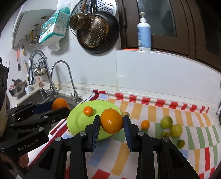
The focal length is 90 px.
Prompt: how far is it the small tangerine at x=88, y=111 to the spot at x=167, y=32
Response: 21 inches.

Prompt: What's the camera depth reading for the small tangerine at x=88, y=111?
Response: 13 inches.

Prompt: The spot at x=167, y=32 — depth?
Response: 10 inches.

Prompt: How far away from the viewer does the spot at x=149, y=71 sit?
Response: 13 inches.

